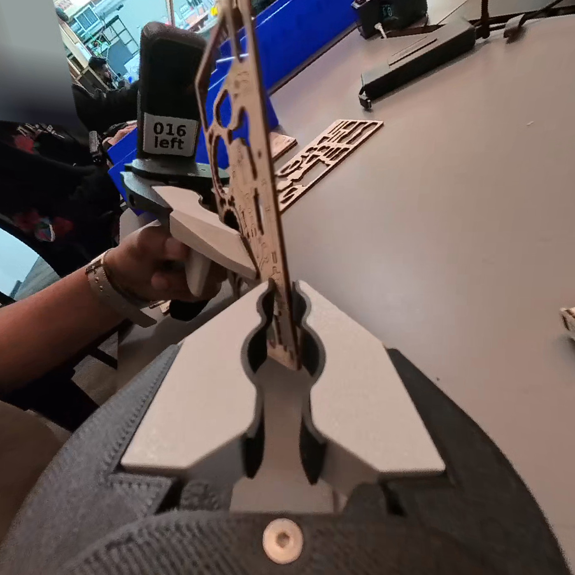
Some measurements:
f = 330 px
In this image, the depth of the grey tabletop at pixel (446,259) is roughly 8.9 inches.
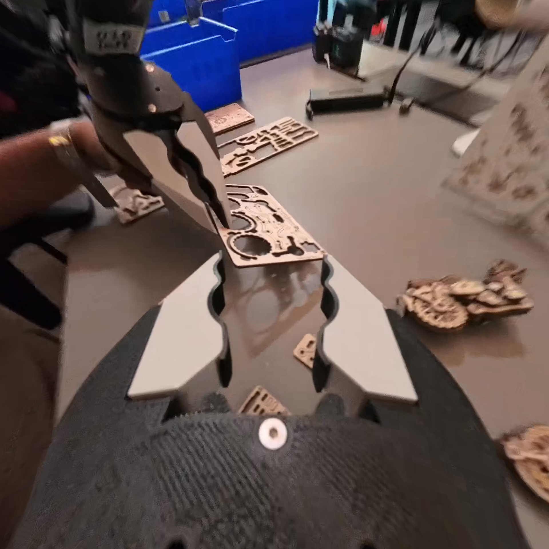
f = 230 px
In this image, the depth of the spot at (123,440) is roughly 2.0 inches.
